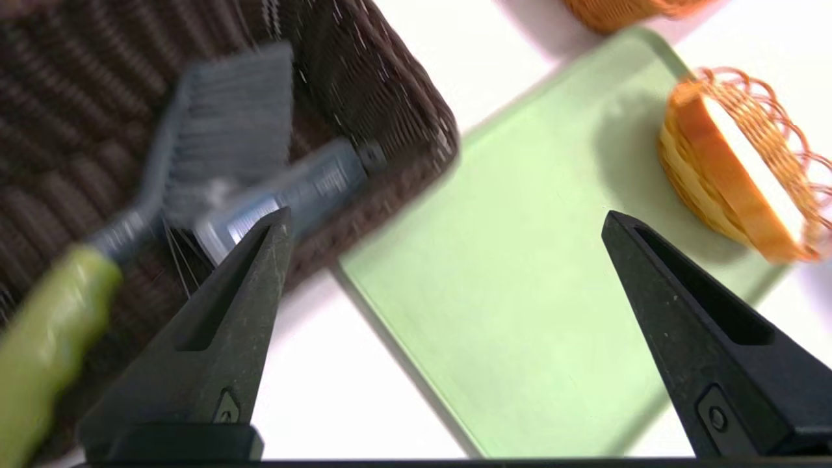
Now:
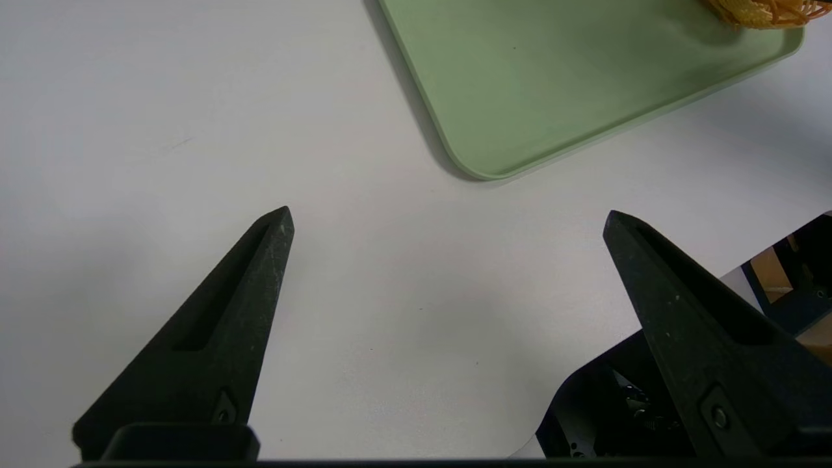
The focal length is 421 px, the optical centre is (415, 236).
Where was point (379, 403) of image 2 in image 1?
out of view
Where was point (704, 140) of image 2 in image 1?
hidden
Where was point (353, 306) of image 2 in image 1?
out of view
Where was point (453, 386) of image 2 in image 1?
out of view
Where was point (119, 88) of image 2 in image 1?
out of view
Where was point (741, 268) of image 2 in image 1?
hidden
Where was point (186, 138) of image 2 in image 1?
out of view
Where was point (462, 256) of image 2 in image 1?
out of view
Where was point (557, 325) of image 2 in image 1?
out of view
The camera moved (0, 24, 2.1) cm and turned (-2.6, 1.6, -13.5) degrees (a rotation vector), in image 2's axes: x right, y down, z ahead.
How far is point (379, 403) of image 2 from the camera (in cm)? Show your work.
Same point in image 1: out of view, so can't triangulate
Depth by eye ≈ 25.2 cm
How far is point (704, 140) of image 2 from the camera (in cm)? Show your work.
Same point in image 1: hidden, so can't triangulate
Depth by eye ≈ 34.9 cm
